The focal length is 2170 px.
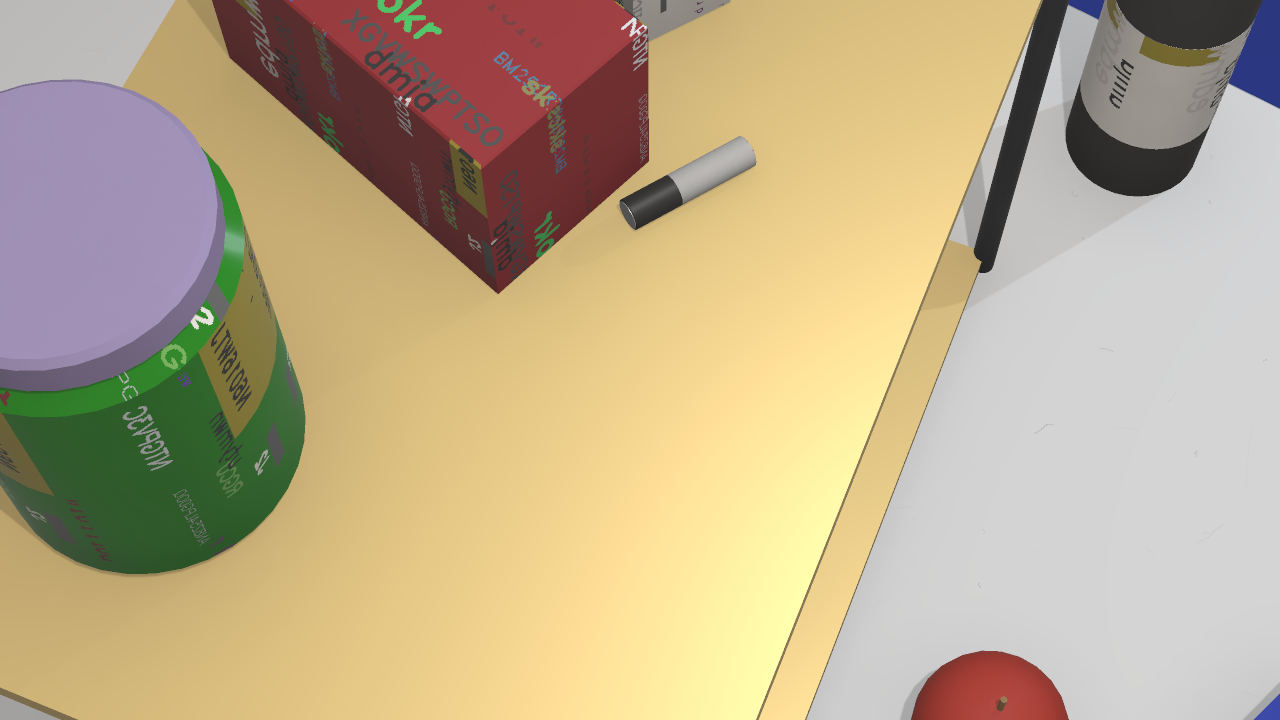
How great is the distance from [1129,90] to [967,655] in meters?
0.25

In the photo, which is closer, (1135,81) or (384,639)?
(384,639)

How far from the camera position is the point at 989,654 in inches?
32.82

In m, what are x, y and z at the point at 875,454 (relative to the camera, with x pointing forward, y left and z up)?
(0.910, -0.099, -0.040)

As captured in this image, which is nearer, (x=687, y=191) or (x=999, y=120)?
(x=687, y=191)

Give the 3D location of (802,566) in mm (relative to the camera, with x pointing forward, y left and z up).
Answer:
(620, -46, -59)

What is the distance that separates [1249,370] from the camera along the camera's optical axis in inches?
36.91

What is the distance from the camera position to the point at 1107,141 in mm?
949

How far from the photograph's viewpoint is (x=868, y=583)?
89.5cm

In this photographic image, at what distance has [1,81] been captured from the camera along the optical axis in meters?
1.01

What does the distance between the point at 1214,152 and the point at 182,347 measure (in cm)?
59.9

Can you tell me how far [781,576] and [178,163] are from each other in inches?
8.21

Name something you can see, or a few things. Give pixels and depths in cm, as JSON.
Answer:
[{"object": "jar", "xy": [133, 337], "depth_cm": 50.9}]

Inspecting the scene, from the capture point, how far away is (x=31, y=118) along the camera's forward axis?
535mm

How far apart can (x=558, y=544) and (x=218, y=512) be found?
97 mm

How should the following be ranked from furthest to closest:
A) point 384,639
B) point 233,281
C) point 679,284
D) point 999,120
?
point 999,120
point 679,284
point 384,639
point 233,281

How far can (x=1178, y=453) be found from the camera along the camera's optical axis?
0.92 m

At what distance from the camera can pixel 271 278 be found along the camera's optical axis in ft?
2.18
